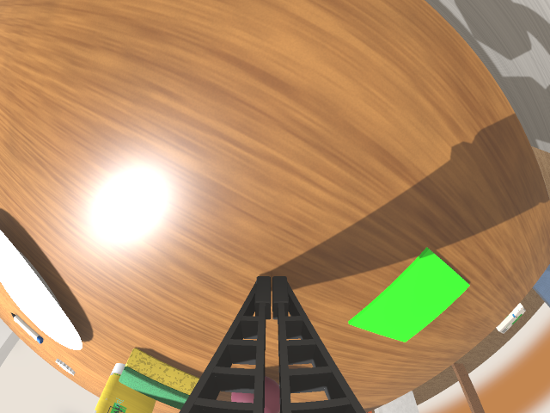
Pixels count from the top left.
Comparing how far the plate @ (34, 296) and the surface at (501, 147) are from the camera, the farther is the plate @ (34, 296).
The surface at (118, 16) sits 0.060 m from the camera.
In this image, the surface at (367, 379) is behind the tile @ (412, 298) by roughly 0.052 m.
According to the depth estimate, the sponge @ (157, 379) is 0.145 m from the camera.
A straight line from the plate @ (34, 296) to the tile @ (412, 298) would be 0.356 m long.
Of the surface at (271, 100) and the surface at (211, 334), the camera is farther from the surface at (211, 334).
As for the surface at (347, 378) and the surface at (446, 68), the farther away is the surface at (347, 378).
